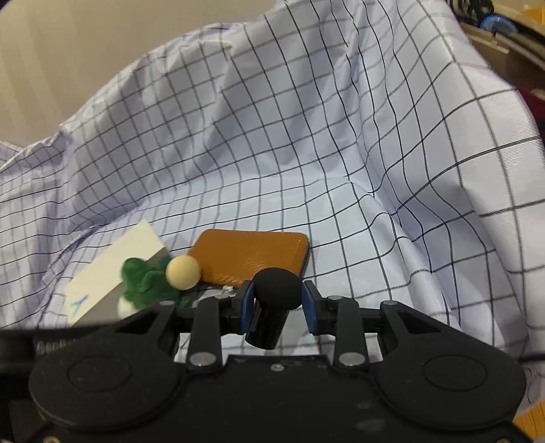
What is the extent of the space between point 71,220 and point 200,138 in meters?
0.363

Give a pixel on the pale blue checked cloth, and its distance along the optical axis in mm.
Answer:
[306, 136], 369 mm

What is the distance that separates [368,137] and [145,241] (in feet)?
1.034

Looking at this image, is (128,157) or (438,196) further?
(128,157)

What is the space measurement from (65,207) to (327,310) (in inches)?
23.91

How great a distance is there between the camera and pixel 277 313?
0.140m

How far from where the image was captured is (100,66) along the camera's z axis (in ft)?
1.092

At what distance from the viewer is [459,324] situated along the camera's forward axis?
156 mm

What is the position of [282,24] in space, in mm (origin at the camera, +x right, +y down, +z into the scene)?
(4, -279, 275)

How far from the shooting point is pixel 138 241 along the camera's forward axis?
30.5 centimetres

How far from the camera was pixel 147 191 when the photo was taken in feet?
1.530

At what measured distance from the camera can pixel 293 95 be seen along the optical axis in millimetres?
340

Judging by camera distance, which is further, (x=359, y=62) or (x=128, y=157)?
(x=128, y=157)

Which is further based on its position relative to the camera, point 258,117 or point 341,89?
point 258,117

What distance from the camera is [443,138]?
15.8 cm

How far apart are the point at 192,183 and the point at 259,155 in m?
0.142

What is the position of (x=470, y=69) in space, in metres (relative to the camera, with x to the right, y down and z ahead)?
(0.148, -0.120, 0.127)

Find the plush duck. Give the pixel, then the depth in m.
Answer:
(143, 279), 0.247 m

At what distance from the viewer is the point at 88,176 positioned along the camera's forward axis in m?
0.392
